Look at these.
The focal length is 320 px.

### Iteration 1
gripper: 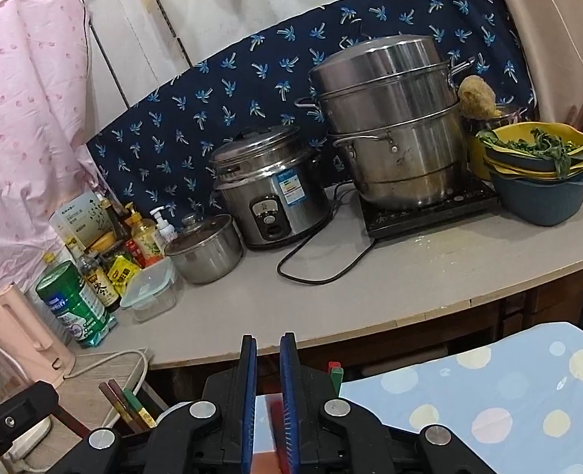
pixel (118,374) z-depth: 50.1 centimetres.

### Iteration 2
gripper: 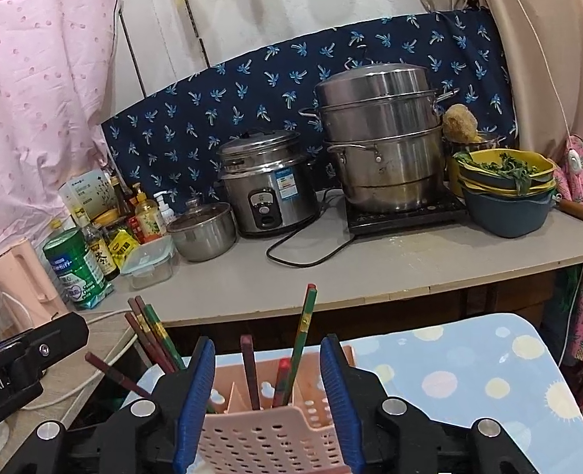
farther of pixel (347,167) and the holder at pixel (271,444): Pixel (347,167).
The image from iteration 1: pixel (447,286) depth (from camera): 45.3 centimetres.
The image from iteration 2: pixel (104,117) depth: 109.0 centimetres.
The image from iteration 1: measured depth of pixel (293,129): 73.3 centimetres.
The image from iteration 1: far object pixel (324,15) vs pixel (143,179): Pixel (143,179).
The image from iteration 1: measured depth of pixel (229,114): 90.8 centimetres.
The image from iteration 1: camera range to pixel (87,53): 90.6 centimetres.
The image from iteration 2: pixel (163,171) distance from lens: 115.7 centimetres.
